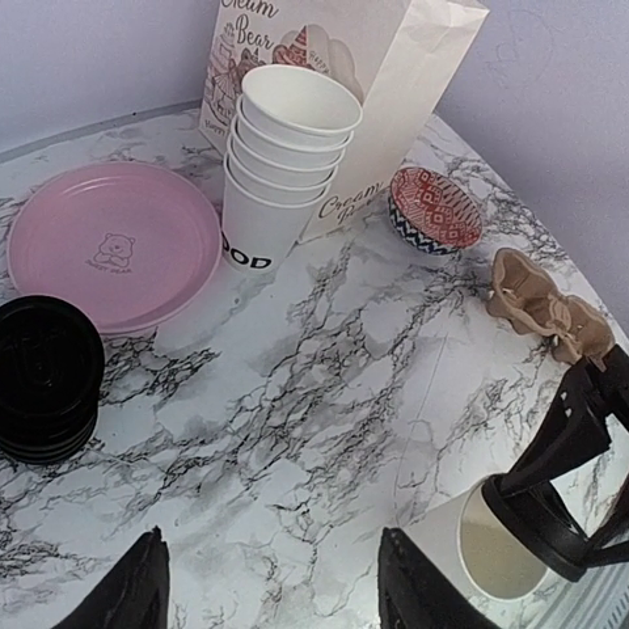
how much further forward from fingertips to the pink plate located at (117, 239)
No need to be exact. 33 centimeters
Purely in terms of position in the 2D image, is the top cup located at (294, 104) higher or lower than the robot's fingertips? higher
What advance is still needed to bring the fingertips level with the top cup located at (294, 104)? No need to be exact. 29 centimeters
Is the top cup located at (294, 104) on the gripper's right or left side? right
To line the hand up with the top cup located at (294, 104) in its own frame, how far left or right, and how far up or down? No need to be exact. right 2 centimeters, up 11 centimeters
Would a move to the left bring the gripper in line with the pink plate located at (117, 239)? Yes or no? yes
